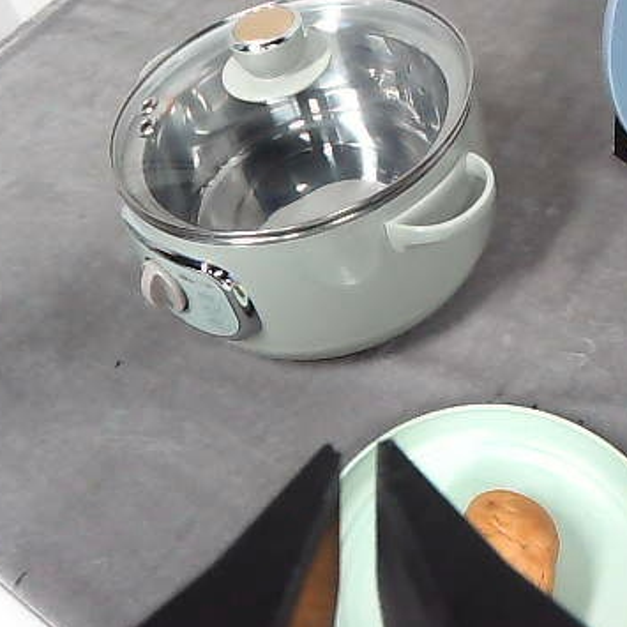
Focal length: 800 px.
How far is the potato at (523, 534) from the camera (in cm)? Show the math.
Real size ≈ 5.1 cm
Opposite edges: (482, 493), (556, 566)
Apparent size = sqrt((556 - 482)^2 + (566 - 493)^2) = 104 px
Distance = focal length * real size / apparent size = 800 * 5.1 / 104 = 39.2 cm
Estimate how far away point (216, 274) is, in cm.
46.5
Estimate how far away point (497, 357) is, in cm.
52.1
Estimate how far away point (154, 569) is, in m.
0.478
